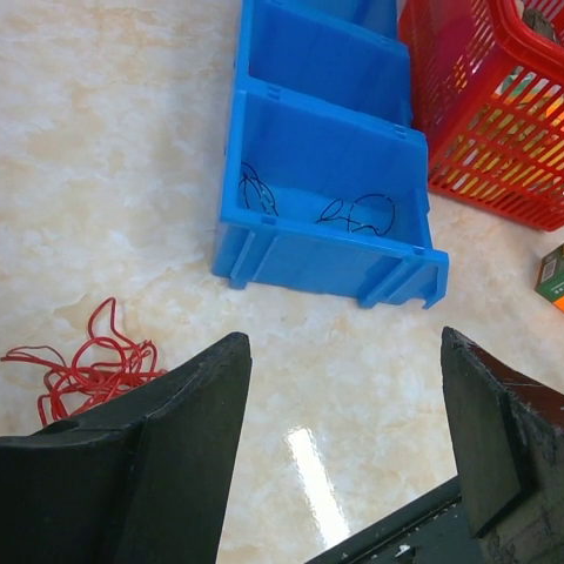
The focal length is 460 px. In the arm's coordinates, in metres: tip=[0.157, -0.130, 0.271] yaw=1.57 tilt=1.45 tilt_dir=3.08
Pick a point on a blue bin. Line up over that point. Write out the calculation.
Blue bin: at (326, 205)
Spot straight below the gripper: (208, 472)
Offset right in the image ≈ 0.087 m
Offset up in the image ≈ 0.294 m
Image right, in the arm's axes = (cos(yaw), sin(yaw)) = (cos(1.57), sin(1.57)) = (0.001, 1.000)
Image up, in the arm's axes = (-sin(yaw), cos(yaw)) = (-1.000, 0.001)
Move = offset right × image right + offset up × image up = 0.087 × (0.001, 1.000) + 0.294 × (-1.000, 0.001) = (-0.294, 0.087) m
New position = tip + move = (0.157, -0.130) + (-0.294, 0.087) = (-0.137, -0.043) m
Distance to move = √((-0.294)² + 0.087²) = 0.307 m
Lined up before moving (within 0.02 m)? 0.307 ≥ 0.02, so no
